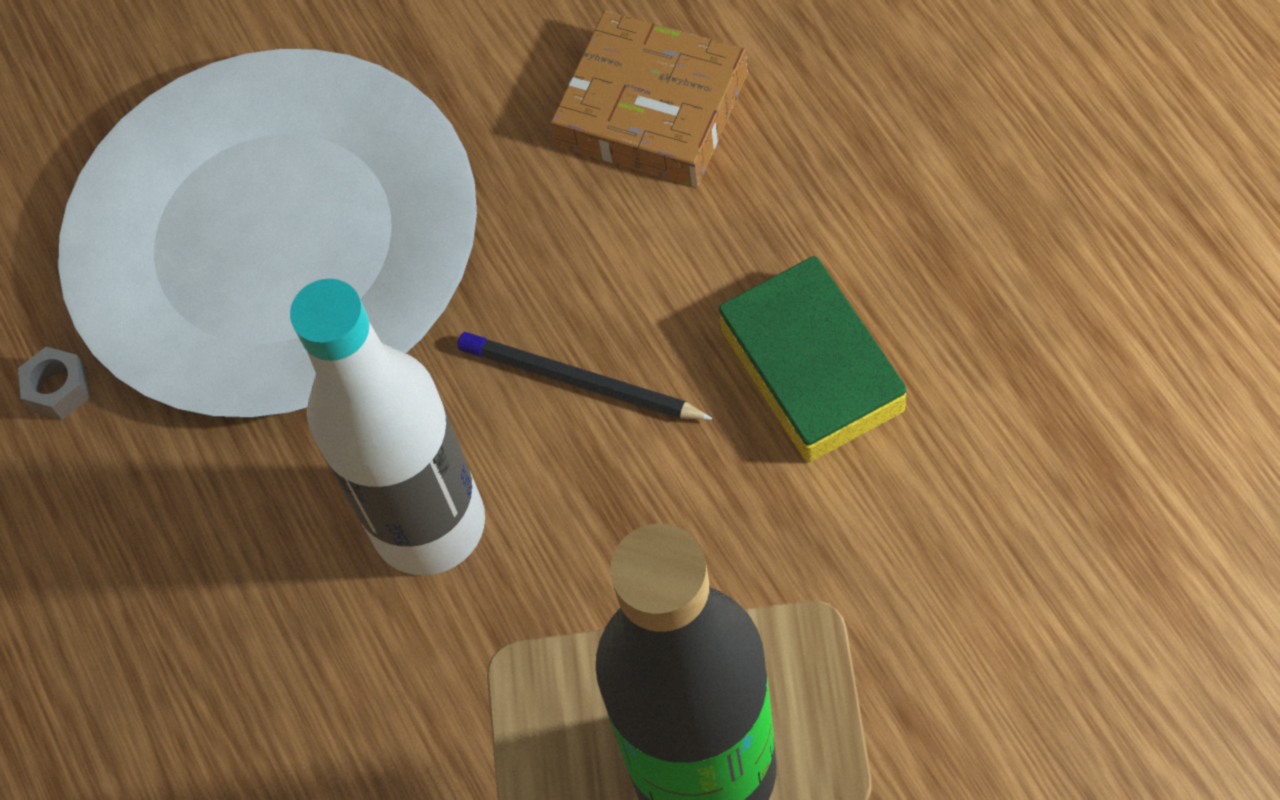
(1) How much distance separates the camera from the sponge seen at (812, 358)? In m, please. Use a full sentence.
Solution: From the viewpoint of this photo, the sponge seen at (812, 358) is 1.049 metres away.
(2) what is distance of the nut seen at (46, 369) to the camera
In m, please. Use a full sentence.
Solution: Judging by eye, the nut seen at (46, 369) is 1.109 metres from the camera.
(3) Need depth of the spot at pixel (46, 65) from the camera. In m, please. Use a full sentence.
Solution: Measured from the camera, the spot at pixel (46, 65) is 1.207 metres away.
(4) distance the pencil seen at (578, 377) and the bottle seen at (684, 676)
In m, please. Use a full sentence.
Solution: The distance separating the pencil seen at (578, 377) and the bottle seen at (684, 676) is roughly 0.406 metres.
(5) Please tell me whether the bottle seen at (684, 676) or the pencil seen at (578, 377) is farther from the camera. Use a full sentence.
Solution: Checking the bottle seen at (684, 676) against the pencil seen at (578, 377), the farther from the camera turns out to be the pencil.
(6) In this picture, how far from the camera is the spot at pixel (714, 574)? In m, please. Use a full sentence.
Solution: The spot at pixel (714, 574) lies at roughly 1.032 metres from the camera.
